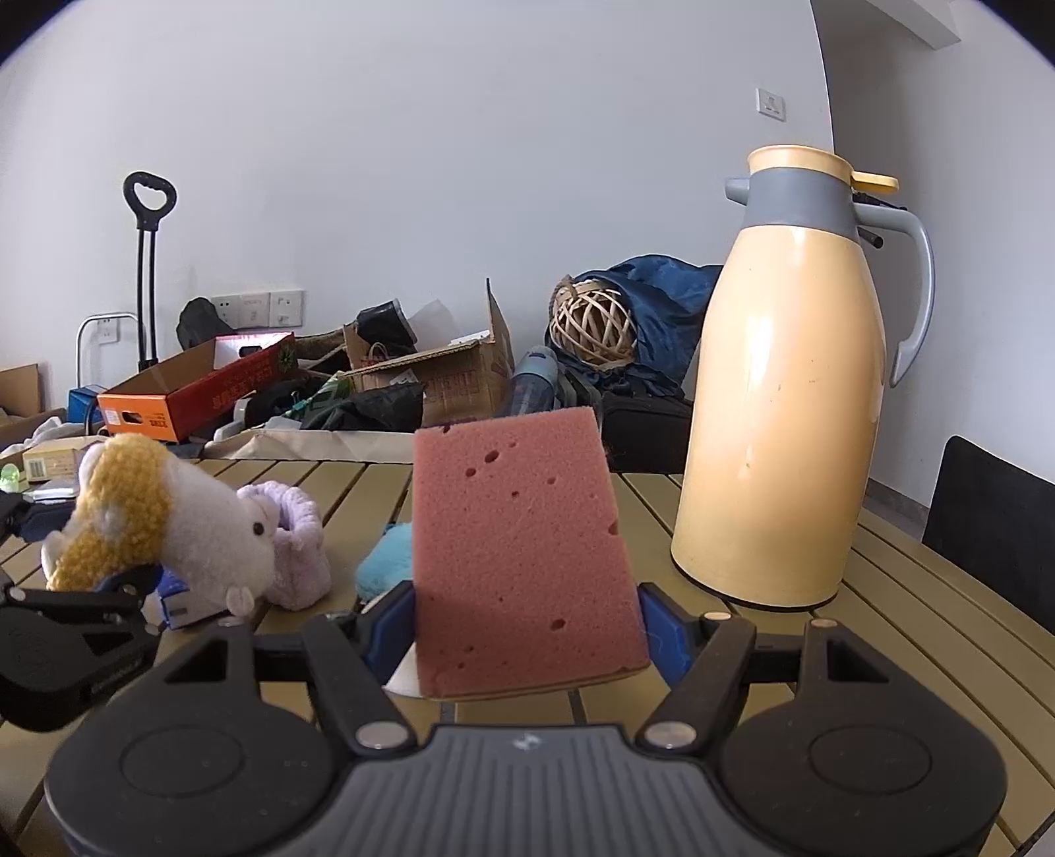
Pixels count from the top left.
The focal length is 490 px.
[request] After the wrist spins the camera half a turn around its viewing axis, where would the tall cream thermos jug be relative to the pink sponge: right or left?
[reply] Left
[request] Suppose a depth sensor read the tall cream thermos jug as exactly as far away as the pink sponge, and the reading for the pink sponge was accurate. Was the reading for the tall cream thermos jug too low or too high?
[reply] Too low
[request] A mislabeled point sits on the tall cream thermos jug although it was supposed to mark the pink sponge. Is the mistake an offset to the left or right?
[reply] Right
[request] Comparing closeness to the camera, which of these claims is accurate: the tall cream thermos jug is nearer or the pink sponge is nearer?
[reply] The pink sponge is nearer
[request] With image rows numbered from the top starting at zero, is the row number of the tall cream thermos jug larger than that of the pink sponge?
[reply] No
